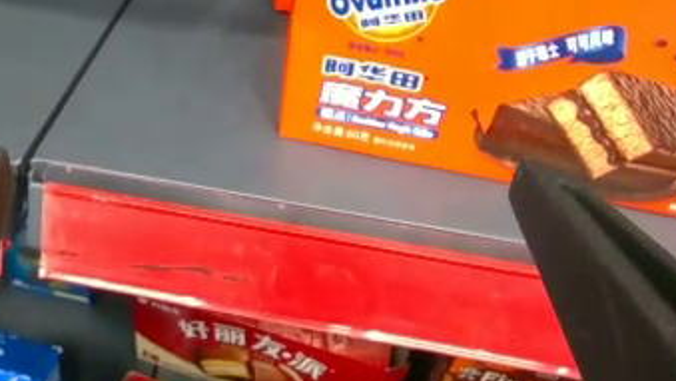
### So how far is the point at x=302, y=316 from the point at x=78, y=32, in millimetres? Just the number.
195

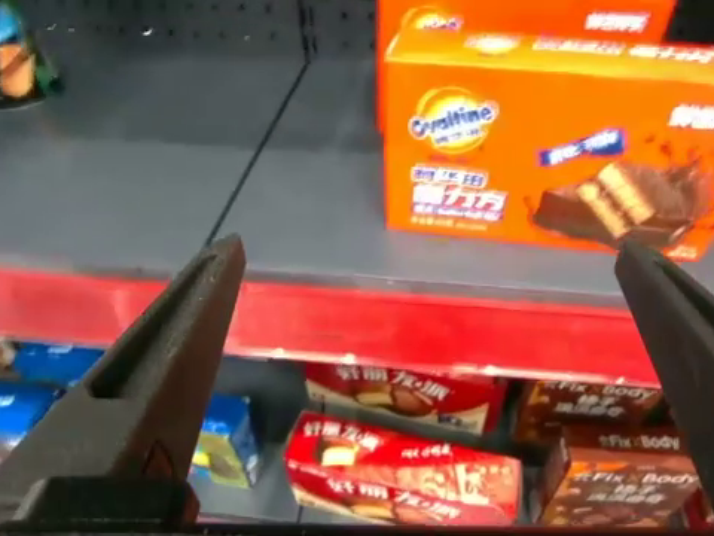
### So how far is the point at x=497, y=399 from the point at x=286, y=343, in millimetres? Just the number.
404

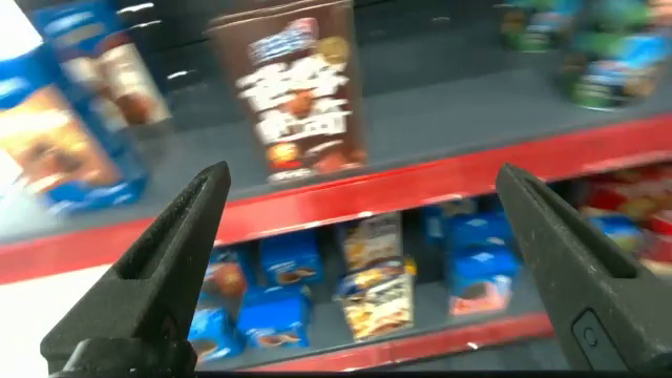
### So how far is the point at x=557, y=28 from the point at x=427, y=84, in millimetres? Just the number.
168

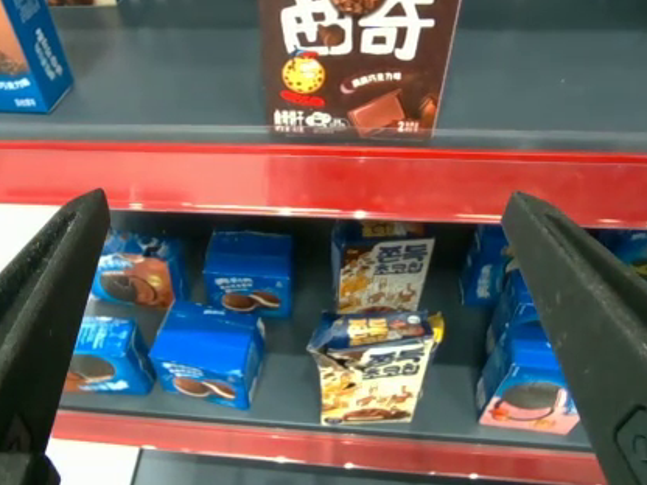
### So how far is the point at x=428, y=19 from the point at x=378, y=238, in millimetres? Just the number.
337

